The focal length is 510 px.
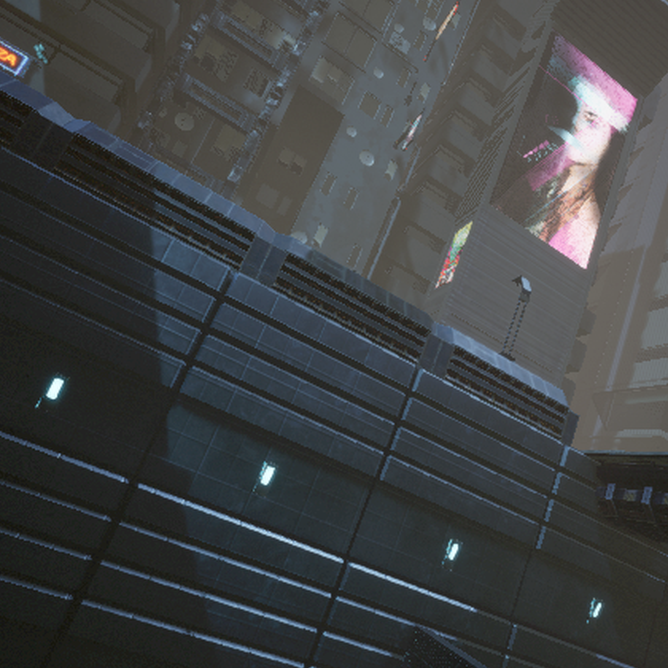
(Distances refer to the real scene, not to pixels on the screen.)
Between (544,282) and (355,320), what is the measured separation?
821 inches

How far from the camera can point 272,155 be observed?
3427 centimetres

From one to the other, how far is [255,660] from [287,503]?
13.0 ft

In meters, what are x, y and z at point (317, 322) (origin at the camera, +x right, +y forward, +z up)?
(-0.45, 14.43, 0.24)

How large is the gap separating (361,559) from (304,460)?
3262mm

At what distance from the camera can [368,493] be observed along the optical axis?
14.1 meters

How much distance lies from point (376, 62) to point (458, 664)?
105 feet

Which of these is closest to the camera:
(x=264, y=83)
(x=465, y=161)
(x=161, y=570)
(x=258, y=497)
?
(x=161, y=570)

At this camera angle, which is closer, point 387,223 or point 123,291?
point 123,291

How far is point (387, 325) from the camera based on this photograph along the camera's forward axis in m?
15.9

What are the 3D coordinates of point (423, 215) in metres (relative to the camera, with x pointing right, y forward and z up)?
(5.80, 33.63, 7.30)

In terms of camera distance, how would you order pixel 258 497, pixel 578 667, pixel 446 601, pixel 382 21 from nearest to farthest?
pixel 258 497 < pixel 446 601 < pixel 578 667 < pixel 382 21

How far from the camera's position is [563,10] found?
36293 mm

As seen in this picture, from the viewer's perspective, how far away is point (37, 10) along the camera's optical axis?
77.1 ft

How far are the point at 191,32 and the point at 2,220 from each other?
1909 centimetres

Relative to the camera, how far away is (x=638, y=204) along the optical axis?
63.9m

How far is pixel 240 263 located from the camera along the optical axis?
14.6 meters

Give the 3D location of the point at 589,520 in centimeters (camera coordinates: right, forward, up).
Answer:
(862, 1624, -634)

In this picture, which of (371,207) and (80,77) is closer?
(80,77)

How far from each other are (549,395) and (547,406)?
448 millimetres

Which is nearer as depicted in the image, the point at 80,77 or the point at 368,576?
the point at 368,576

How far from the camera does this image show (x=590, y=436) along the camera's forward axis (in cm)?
5093

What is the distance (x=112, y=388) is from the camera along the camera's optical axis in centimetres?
1249
